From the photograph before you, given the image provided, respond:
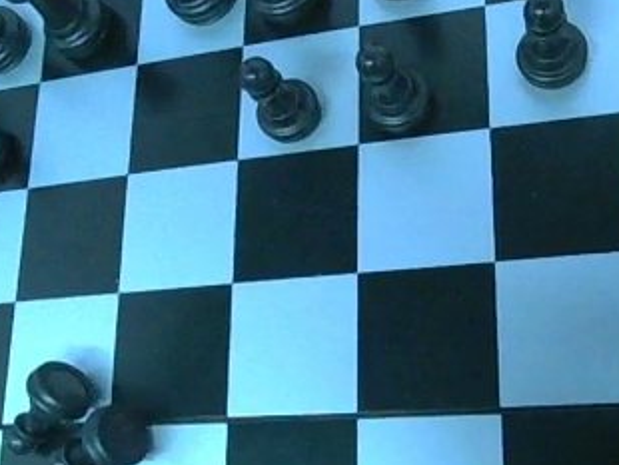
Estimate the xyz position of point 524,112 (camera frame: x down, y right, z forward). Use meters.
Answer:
(-0.027, 0.049, 0.174)

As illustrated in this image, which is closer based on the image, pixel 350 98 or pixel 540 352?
pixel 540 352

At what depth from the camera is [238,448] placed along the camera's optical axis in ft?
0.582

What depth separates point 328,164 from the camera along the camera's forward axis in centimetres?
19.0

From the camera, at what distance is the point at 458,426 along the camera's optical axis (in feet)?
0.523

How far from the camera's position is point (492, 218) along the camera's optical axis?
170 mm

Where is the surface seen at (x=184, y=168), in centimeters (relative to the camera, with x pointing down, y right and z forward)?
(-1.6, -3.1, 20.6)

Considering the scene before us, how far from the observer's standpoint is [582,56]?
0.169m

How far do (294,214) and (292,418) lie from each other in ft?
0.158

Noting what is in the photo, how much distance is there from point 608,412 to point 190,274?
0.103 metres

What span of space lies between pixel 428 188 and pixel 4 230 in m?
0.118

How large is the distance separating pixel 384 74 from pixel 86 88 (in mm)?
96

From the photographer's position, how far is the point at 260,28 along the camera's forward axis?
20.9 centimetres

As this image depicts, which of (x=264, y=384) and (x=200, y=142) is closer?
(x=264, y=384)

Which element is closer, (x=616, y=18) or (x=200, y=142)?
(x=616, y=18)

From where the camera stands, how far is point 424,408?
16.3cm

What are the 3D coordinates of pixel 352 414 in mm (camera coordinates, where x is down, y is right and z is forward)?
(40, 10, 169)

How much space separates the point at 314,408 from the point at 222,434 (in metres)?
0.023

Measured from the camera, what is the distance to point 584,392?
5.97 inches

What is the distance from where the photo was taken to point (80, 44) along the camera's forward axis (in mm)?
225

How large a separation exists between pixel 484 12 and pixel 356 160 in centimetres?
4.6

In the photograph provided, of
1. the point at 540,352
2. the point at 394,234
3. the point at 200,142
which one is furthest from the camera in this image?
the point at 200,142

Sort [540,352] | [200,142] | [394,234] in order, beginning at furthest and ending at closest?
1. [200,142]
2. [394,234]
3. [540,352]
